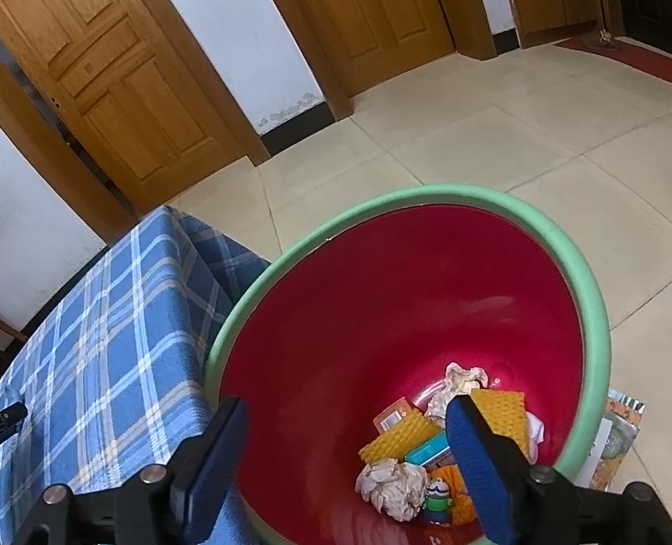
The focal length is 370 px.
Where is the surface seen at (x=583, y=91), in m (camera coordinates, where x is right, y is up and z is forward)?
(1.019, 0.795, 1.152)

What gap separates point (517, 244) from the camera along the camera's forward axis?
0.199m

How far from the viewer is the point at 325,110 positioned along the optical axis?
162.5 cm

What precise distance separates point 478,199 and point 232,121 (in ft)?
5.180

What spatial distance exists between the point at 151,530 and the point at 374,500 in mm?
285

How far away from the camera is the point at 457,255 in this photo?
0.261 meters

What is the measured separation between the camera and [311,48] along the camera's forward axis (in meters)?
1.421

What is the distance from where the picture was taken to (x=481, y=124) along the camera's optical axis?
1.222m

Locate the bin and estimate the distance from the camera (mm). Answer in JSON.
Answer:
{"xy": [593, 311], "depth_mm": 133}

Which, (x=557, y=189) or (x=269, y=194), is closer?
(x=557, y=189)

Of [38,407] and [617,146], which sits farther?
[617,146]

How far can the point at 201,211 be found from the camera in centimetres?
165.6

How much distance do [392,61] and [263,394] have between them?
198.0 centimetres

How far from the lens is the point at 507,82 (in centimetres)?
137.7

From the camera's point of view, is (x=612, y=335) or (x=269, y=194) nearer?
(x=612, y=335)

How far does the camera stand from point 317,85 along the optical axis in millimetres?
1549

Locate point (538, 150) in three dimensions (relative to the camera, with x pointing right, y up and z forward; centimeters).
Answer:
(64.5, 41.0, 101.6)

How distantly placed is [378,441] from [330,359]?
0.314 feet
